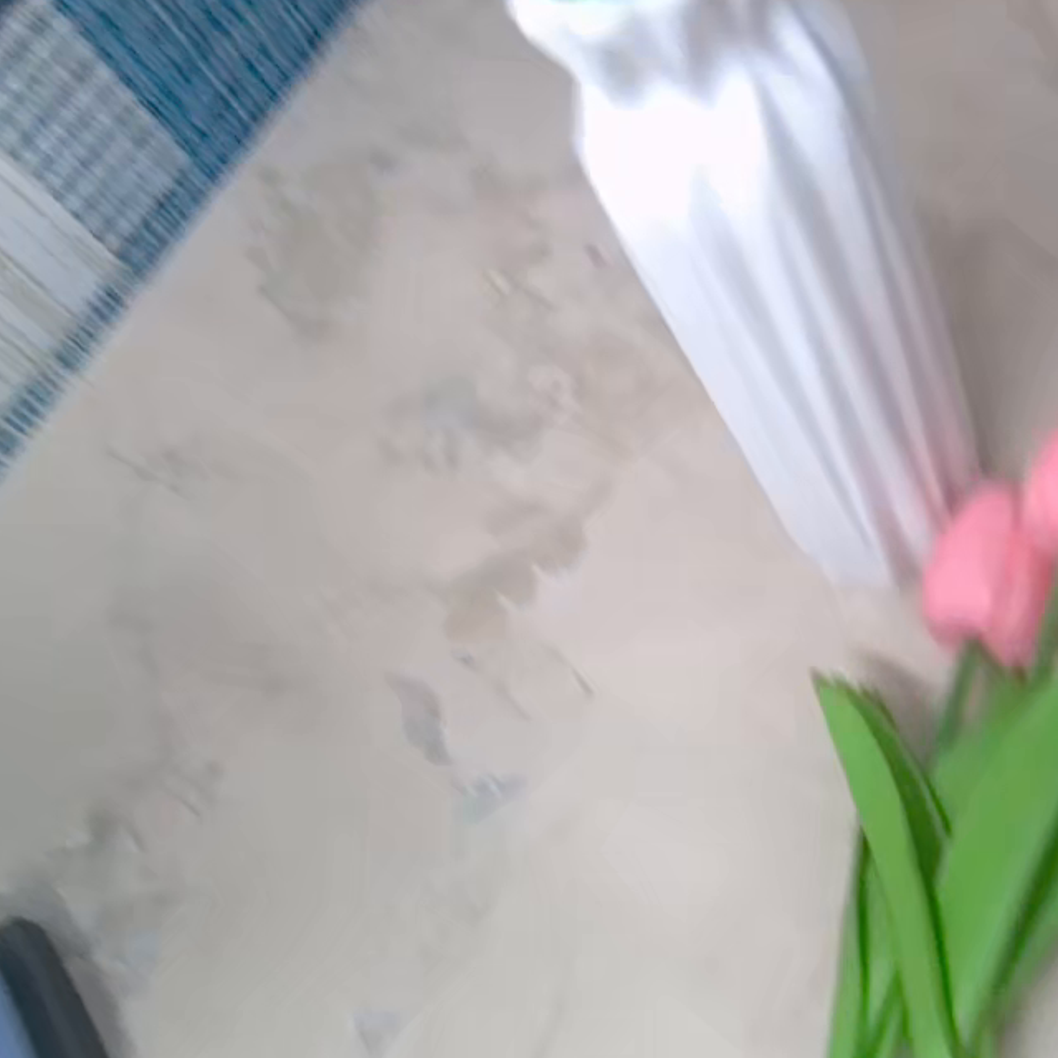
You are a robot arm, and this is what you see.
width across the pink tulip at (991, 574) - 30 mm
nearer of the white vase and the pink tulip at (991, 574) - the white vase
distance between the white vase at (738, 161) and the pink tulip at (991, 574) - 124 mm
